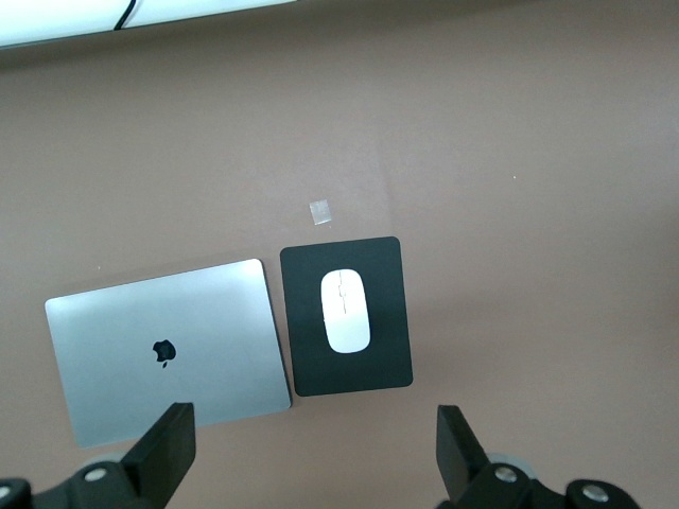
what is distance of pixel [573, 486] to the camera
Report lengths in cm.
The camera is separated from pixel [573, 486] by 9.9 cm.

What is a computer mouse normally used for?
It is used to move the pointer and click on things on a computer screen.

How far back from the lens is the white mouse at [345, 310]? Report lengths in cm.
The camera is separated from the white mouse at [345, 310] by 54.3 cm.

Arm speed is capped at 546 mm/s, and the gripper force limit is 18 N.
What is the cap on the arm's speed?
546 mm/s

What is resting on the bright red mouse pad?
The pad is black, not red; a mouse rests on it.

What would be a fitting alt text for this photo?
A laptop and a mouse on a pad sit on a plain beige-brown surface, with dark gripper parts at the bottom edge.

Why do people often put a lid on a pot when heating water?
A lid traps heat and steam, so the water boils sooner.

